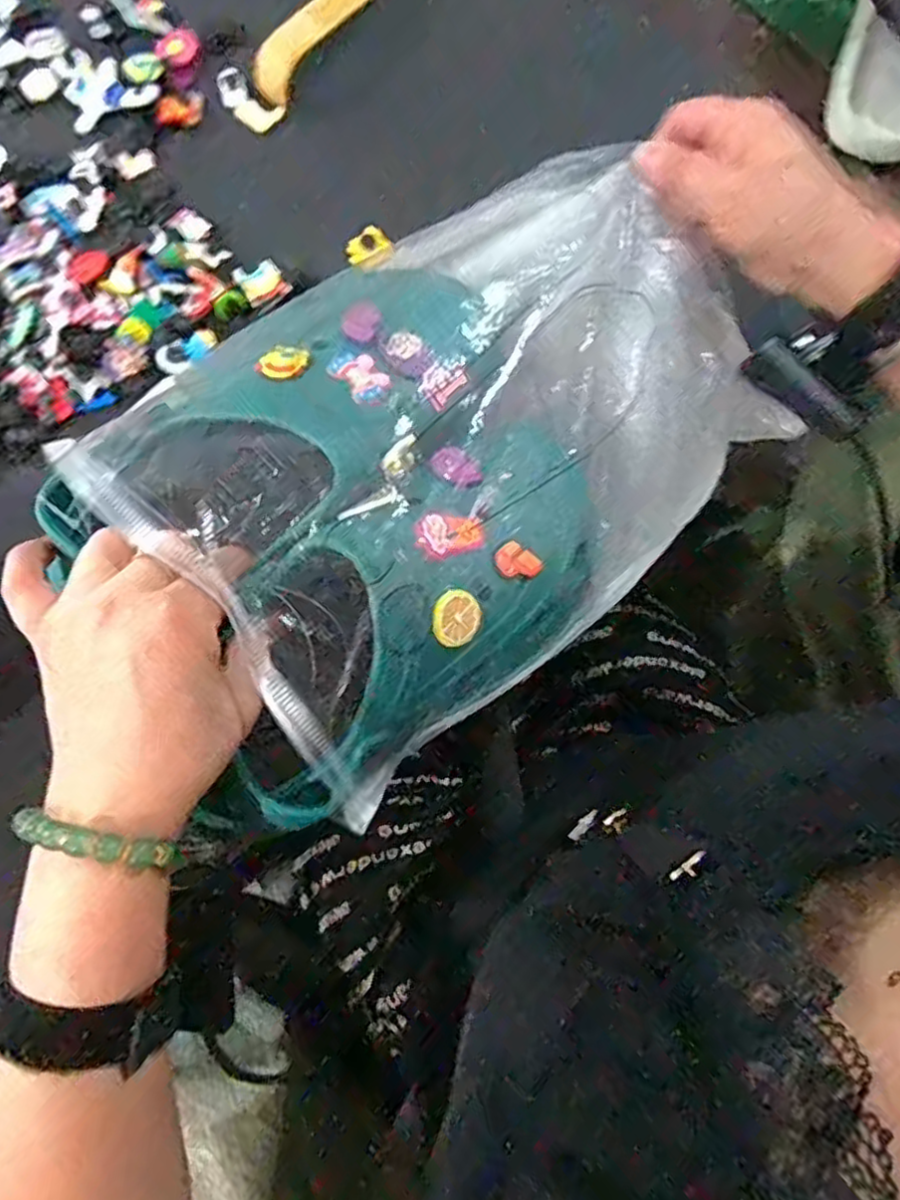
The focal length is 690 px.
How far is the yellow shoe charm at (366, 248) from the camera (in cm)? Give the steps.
Endpoints: (349, 264), (386, 234)
True size ≈ 3.2 cm
Size in pixels = sqrt((386 - 349)^2 + (264 - 234)^2) = 48 px
Depth = focal length * true size / size in pixels = 690 * 3.2 / 48 = 46.0 cm
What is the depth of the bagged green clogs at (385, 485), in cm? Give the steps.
Endpoints: (244, 802), (804, 422)
True size ≈ 33.8 cm
Size in pixels = sqrt((804 - 244)^2 + (802 - 422)^2) = 677 px
Depth = focal length * true size / size in pixels = 690 * 33.8 / 677 = 34.4 cm
